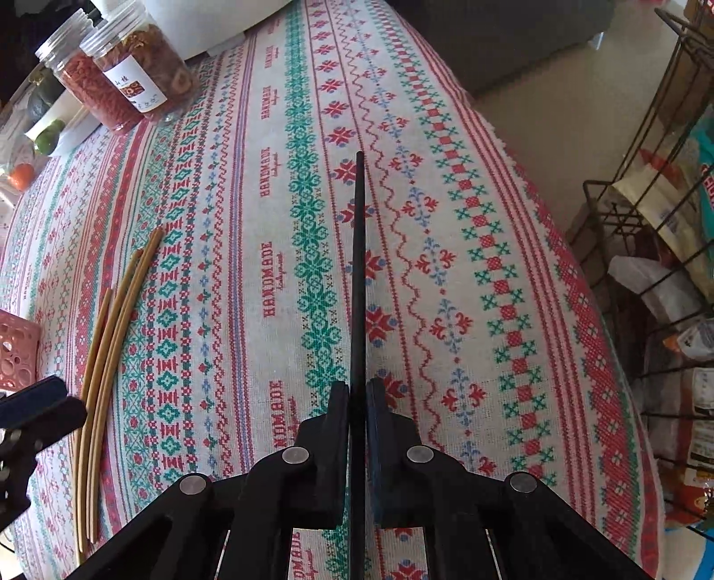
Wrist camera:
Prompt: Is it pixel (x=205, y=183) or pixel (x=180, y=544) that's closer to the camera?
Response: pixel (x=180, y=544)

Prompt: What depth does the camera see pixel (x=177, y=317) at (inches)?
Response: 6.6 inches

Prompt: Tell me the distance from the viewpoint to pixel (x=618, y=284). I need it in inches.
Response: 8.2 inches

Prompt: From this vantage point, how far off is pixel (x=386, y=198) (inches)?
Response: 6.4 inches

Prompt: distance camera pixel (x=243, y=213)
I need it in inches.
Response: 7.0 inches

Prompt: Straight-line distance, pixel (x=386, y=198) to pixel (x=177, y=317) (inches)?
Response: 5.2 inches

